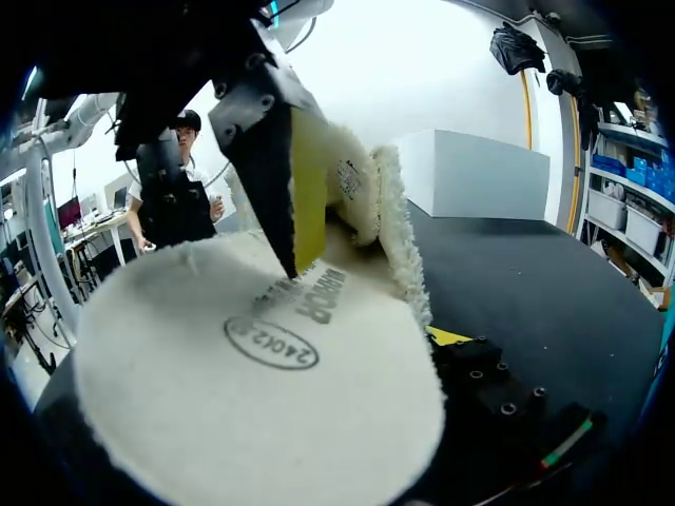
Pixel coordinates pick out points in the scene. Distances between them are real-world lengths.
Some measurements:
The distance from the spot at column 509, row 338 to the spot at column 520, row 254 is 15.3 cm.
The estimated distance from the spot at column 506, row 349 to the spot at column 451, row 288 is 7.1 cm.
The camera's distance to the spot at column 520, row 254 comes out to 19.7 cm.
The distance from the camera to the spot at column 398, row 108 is 96.1 cm.
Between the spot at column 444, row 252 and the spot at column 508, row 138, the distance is 137.5 cm.
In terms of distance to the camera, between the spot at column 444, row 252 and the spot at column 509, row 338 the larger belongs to the spot at column 444, row 252.
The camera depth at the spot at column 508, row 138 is 94.0 cm.
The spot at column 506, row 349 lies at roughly 9.3 cm from the camera.
